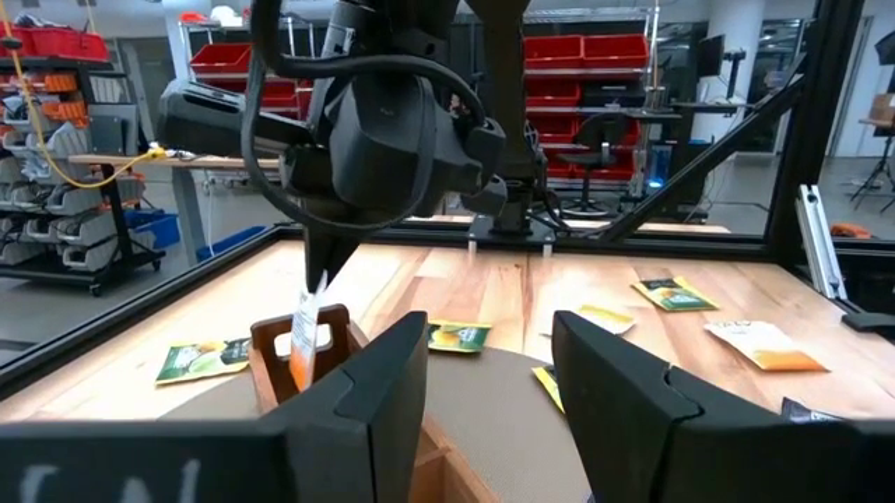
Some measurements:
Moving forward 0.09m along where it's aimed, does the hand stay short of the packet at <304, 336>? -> yep
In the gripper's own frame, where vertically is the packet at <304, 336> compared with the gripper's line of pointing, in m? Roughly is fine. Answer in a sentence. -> In the gripper's frame, the packet at <304, 336> sits relative to its pointing line, up or down, at 0.09m down.
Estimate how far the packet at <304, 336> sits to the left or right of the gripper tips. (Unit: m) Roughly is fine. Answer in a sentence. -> The left/right displacement of the packet at <304, 336> relative to the tool tip is 0.10m left.
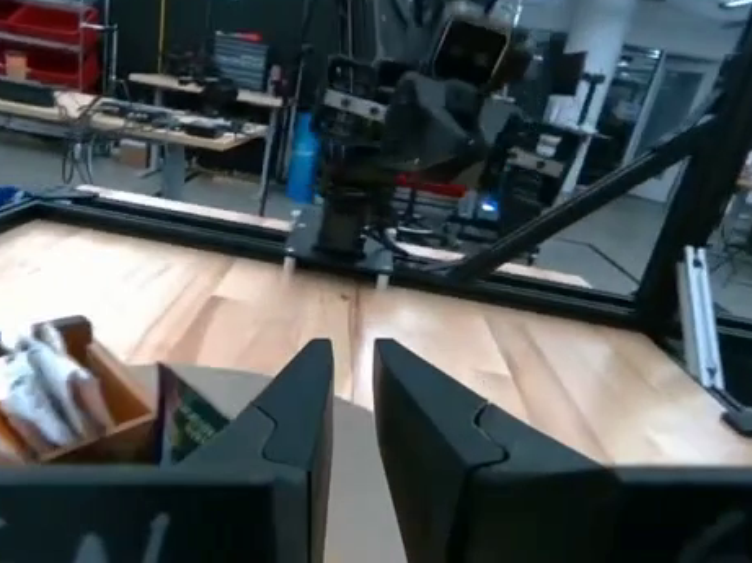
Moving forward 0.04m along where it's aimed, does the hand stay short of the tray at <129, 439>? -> yep
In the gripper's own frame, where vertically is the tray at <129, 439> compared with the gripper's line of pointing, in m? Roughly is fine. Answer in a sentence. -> In the gripper's frame, the tray at <129, 439> sits relative to its pointing line, up or down, at 0.10m down.
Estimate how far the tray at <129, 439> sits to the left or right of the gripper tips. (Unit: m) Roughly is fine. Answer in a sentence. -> The left/right displacement of the tray at <129, 439> relative to the tool tip is 0.09m left.
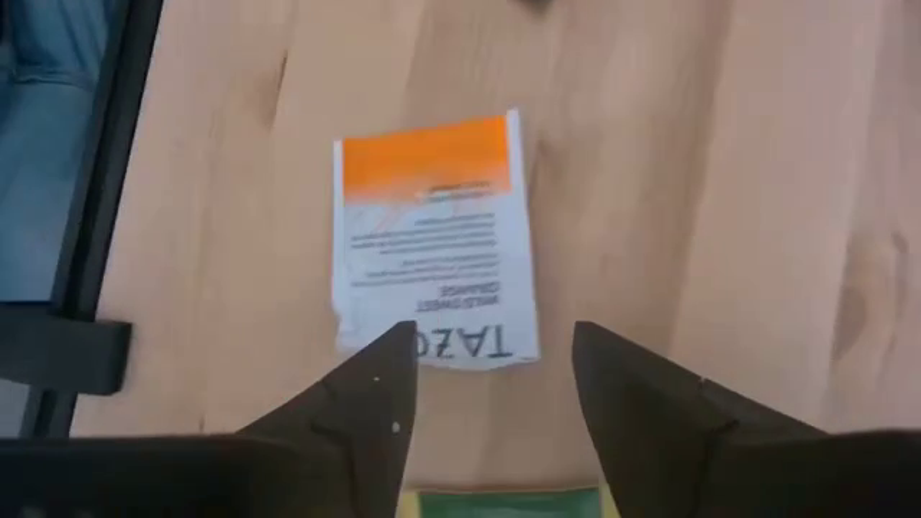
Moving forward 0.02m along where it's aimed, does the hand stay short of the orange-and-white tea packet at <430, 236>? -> yep
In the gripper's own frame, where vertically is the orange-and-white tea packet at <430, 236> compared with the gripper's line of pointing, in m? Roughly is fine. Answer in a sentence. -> In the gripper's frame, the orange-and-white tea packet at <430, 236> sits relative to its pointing line, up or down, at 0.01m up.
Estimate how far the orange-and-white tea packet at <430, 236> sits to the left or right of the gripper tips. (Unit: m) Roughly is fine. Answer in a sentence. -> The left/right displacement of the orange-and-white tea packet at <430, 236> relative to the tool tip is 0.02m left.
